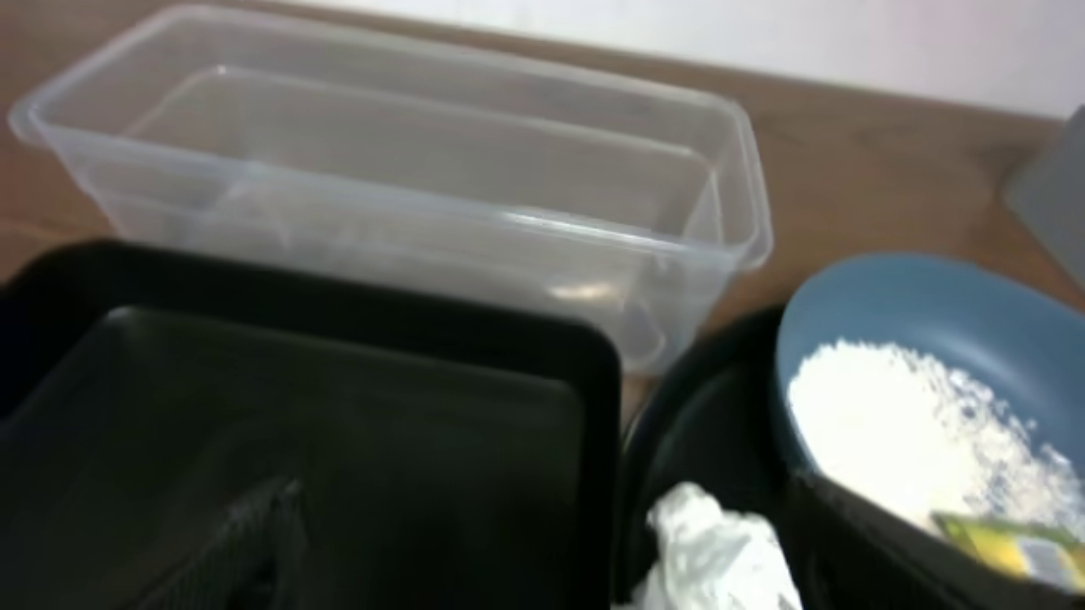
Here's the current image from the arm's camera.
The estimated depth of the black tray at pixel (306, 422) from the camera is 254 mm.
In the depth comparison of the plate at pixel (918, 314) and the tissue at pixel (712, 551), the closer one is the tissue.
The camera depth at the tub at pixel (424, 153) is 354 mm.
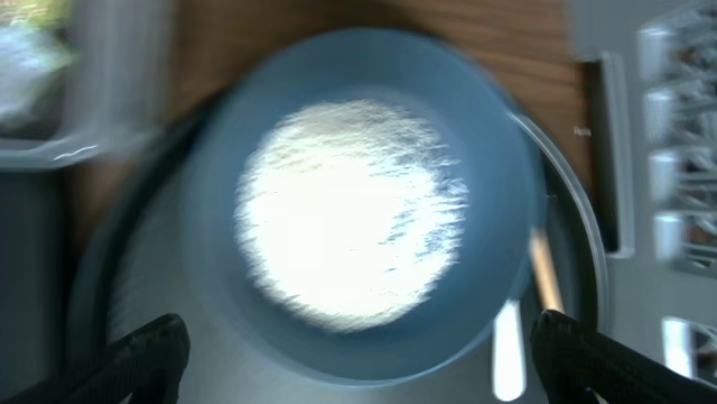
The estimated depth of the rice at pixel (353, 226) from the camera is 246 mm.
